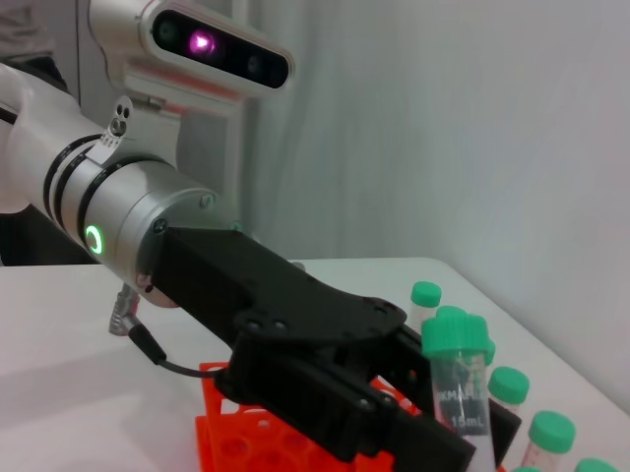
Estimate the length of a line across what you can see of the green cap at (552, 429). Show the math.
True size ≈ 2.0 cm
Opposite edges: (545, 450), (559, 414)
Size in the image = √((559 - 545)² + (450 - 414)²) = 39 px
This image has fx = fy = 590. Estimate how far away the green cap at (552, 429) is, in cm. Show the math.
Distance = focal length · true size / size in the image = 590 · 2.0 / 39 = 30.3 cm
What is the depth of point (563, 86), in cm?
59.2
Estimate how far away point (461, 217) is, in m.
0.743
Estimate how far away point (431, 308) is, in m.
0.422
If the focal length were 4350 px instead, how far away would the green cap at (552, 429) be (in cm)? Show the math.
Distance = focal length · true size / size in the image = 4350 · 2.0 / 39 = 223.1 cm
